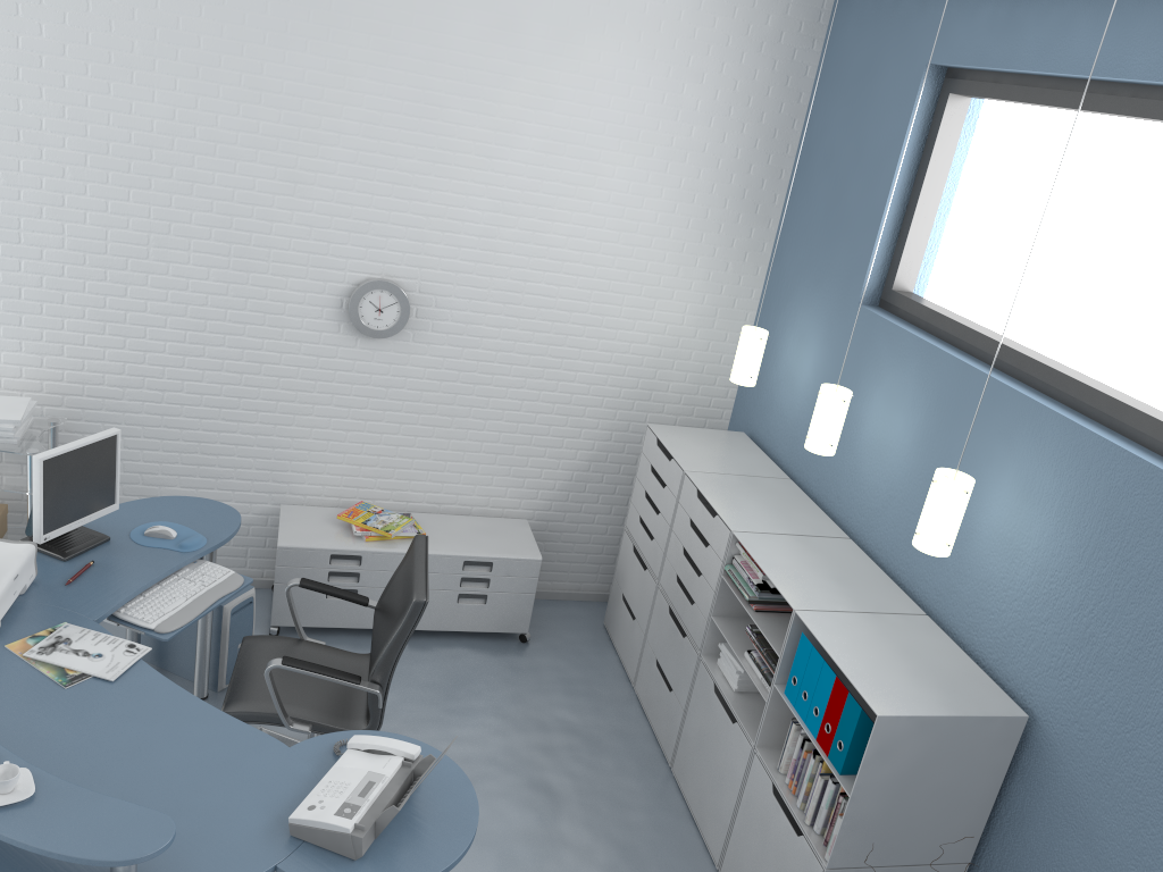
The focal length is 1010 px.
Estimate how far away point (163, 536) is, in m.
3.85
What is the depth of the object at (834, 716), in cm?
317.7
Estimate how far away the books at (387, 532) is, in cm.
482.4
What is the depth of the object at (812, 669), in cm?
340.2
